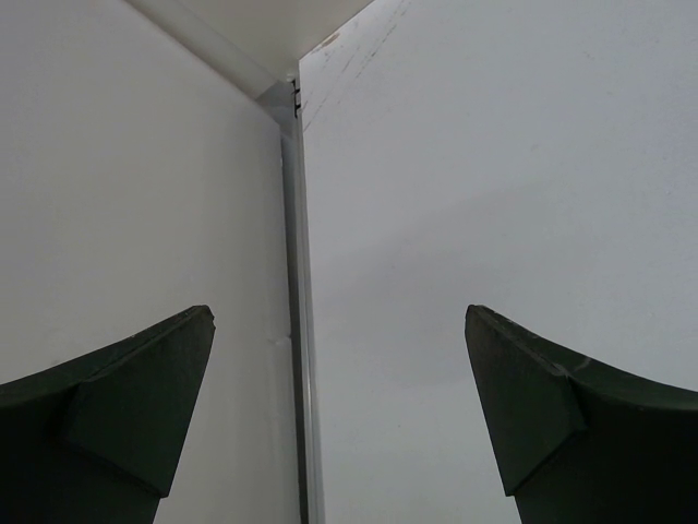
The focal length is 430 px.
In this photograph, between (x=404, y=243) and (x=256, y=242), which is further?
(x=256, y=242)

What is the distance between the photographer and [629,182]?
287mm

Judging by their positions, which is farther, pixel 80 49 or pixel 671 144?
pixel 80 49

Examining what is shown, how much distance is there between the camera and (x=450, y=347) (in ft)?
1.103

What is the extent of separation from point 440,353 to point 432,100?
244mm

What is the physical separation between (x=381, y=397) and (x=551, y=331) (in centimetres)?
14.9

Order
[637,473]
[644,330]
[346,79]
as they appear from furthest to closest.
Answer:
[346,79] → [644,330] → [637,473]

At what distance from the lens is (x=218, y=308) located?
449mm

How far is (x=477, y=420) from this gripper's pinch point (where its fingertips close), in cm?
20.8

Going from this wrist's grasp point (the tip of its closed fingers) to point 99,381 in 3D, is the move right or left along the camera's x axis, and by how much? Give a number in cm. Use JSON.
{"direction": "left", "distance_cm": 4.6}

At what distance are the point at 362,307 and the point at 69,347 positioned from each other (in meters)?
0.240

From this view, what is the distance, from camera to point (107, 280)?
36.0 cm

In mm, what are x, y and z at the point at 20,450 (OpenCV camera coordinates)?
(-52, 28, 66)

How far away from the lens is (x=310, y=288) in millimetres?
463

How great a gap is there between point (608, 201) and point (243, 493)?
395 millimetres

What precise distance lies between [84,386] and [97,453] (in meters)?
0.015

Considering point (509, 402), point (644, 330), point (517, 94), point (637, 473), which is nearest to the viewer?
point (637, 473)

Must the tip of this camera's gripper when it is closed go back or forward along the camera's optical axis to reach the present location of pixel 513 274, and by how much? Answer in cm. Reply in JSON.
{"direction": "forward", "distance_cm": 17.1}

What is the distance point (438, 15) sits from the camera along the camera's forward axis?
44.3 centimetres

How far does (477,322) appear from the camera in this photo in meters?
0.137

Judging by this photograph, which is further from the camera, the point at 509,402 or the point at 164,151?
the point at 164,151

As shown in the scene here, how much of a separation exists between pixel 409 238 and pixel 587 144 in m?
0.158

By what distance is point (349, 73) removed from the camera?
1.671ft

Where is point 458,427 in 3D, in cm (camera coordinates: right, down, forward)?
(7.9, 11.8, 31.5)

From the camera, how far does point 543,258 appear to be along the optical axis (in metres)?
0.309

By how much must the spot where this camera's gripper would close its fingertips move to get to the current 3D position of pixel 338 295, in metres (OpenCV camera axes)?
(-0.008, 0.011, 0.275)

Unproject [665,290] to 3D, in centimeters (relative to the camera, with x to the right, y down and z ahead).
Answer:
(19.2, 1.4, 25.8)
